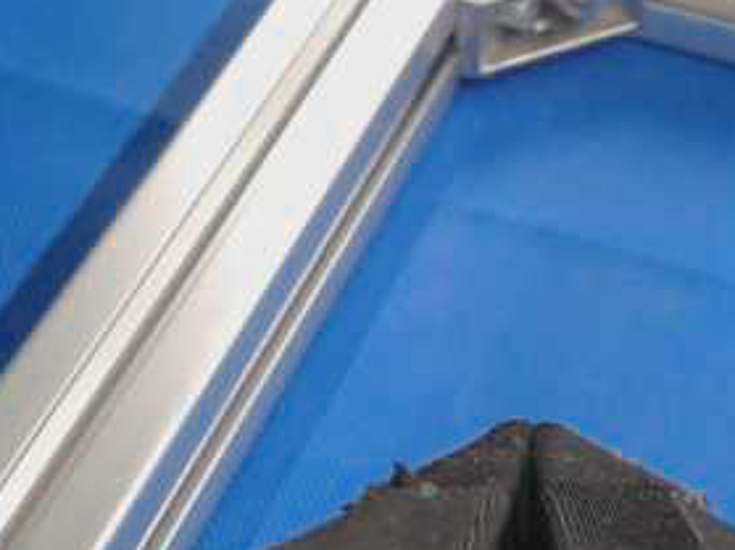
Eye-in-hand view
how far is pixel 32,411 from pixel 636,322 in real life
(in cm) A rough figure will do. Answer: 11 centimetres
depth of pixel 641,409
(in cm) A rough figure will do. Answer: 27 centimetres
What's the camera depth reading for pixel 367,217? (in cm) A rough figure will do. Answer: 29 centimetres
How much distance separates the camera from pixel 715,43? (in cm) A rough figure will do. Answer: 32 centimetres
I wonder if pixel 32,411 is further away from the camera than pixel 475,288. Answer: no
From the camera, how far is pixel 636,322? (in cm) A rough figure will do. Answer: 28 centimetres
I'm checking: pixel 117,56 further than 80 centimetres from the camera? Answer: no
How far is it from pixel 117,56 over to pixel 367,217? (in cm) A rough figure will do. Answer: 7 centimetres
